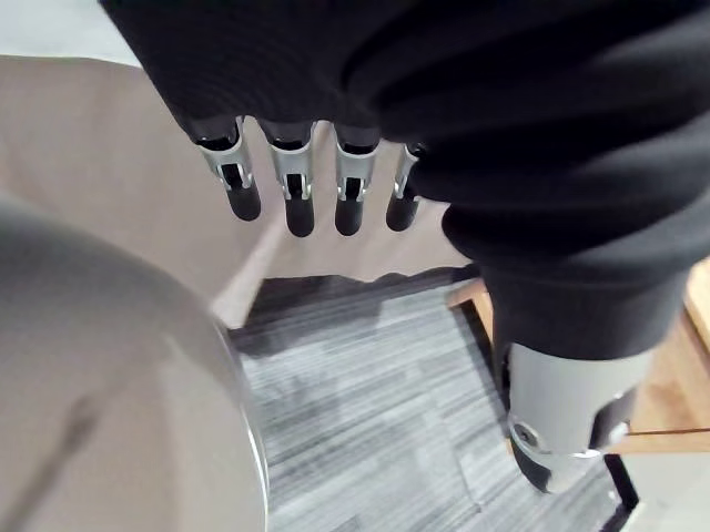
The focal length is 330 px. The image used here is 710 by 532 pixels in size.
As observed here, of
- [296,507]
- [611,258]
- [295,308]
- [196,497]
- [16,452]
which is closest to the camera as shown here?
[611,258]

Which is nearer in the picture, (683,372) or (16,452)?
(16,452)

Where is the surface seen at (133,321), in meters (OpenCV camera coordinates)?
(-0.093, 0.018, 0.136)

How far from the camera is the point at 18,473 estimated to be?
0.366ft

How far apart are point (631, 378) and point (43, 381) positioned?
0.170m

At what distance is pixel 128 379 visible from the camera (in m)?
0.131

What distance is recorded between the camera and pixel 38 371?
115 mm

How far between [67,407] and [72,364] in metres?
0.015

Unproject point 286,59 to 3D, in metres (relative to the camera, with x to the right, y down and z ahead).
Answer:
(-0.014, -0.040, 0.062)

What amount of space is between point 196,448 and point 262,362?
475mm

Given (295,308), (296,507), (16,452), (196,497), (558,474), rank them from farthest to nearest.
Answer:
(295,308) > (296,507) > (196,497) > (16,452) > (558,474)

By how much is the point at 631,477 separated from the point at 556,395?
4.167 ft

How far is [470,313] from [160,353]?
0.819m

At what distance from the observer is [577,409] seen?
0.068 meters

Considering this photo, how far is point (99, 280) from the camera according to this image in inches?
5.18

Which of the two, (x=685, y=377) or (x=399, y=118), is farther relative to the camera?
(x=685, y=377)

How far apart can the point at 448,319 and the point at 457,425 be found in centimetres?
23.9

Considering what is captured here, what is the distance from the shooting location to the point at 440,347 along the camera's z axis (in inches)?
31.41

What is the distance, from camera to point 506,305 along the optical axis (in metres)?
0.068

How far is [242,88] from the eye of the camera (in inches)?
2.90

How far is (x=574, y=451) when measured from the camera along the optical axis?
0.239 feet

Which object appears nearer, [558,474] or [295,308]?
[558,474]

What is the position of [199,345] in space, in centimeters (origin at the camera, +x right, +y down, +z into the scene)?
(-7.8, 3.3, 16.0)
